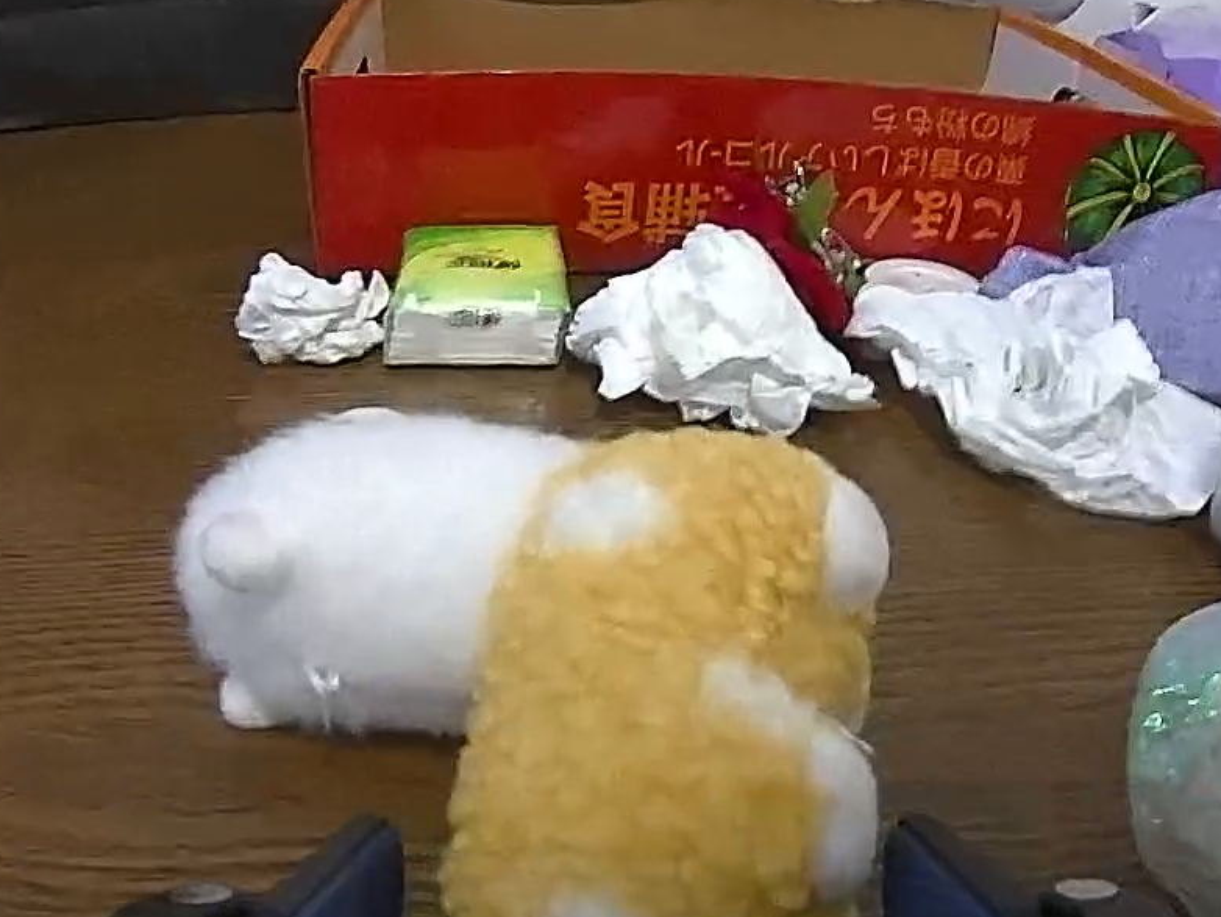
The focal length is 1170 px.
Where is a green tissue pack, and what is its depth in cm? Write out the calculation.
Pixel: (481, 292)
Edge pixels: (392, 296), (570, 296)
Apparent span = 570 - 392 = 178 px
Physical span ~ 4.9 cm
Depth = focal length * physical span / apparent span = 1170 * 4.9 / 178 = 32.2 cm
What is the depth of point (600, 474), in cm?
16.4
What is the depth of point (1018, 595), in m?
0.247
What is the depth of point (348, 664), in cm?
17.2
